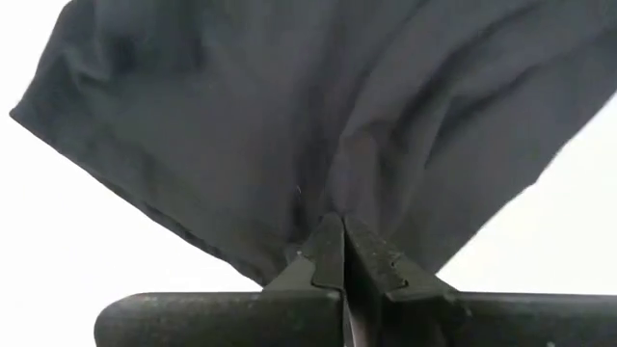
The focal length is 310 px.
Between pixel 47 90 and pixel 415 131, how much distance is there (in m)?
0.163

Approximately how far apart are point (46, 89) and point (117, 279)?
9.3 cm

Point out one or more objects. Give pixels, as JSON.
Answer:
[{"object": "black cloth", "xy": [332, 208]}]

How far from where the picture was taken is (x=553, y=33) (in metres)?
0.145

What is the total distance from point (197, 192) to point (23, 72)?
0.097 m

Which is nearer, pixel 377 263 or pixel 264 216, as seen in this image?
pixel 377 263

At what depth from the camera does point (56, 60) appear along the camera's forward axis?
13.2cm

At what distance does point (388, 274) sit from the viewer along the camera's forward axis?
2.55 inches

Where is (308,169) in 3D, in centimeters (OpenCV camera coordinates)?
(-0.1, -0.3, 14.5)

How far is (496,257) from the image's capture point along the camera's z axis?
0.555ft

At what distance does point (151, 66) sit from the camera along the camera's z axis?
14.0 cm

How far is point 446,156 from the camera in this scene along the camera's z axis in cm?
15.0

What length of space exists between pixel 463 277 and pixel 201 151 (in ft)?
0.501

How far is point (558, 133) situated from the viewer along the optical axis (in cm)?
15.6

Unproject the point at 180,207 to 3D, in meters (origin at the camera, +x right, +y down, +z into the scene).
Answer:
(-0.059, 0.015, 0.144)

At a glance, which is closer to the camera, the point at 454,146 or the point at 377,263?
the point at 377,263

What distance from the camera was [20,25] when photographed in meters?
0.141
